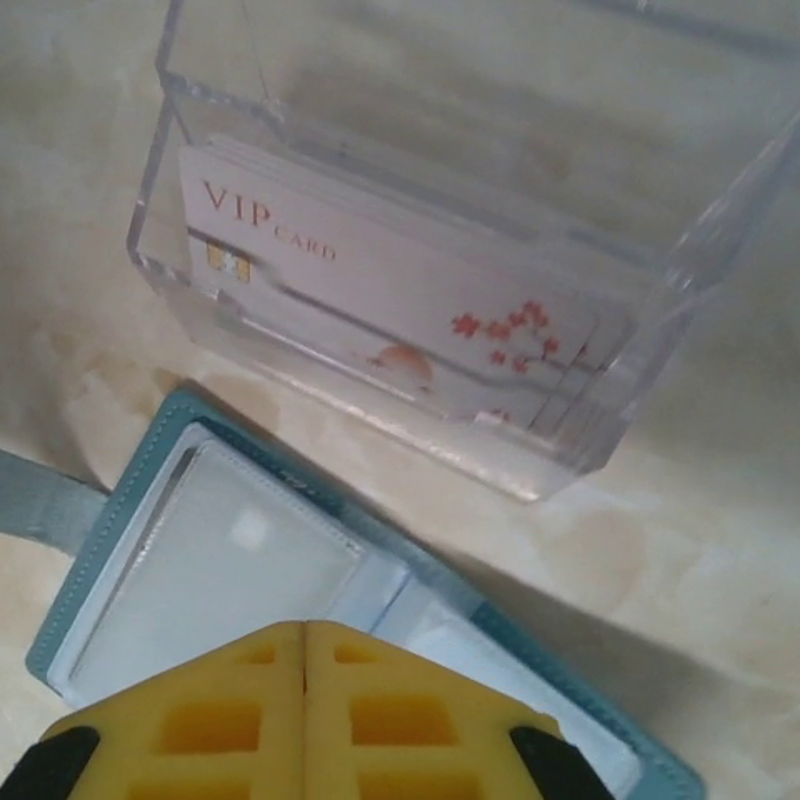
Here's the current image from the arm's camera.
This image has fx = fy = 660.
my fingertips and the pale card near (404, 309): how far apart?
2.7 in
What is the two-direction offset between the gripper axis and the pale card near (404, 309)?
0.8 in right and 1.3 in up
